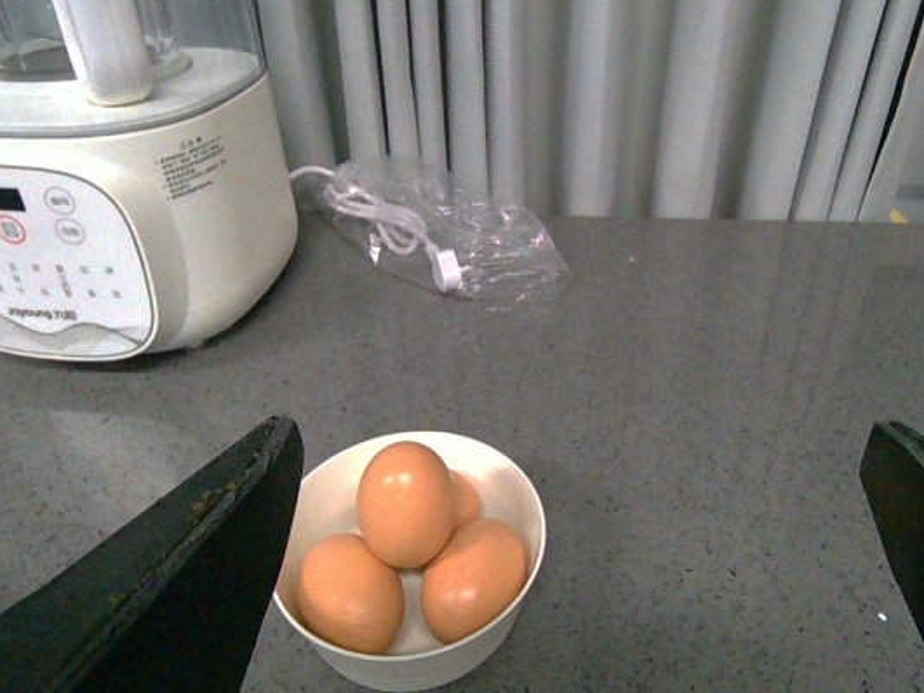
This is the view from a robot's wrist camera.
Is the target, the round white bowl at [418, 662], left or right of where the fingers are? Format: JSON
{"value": "left"}

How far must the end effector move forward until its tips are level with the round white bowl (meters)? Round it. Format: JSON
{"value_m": 0.08}

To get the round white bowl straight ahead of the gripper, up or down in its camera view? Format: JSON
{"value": "down"}

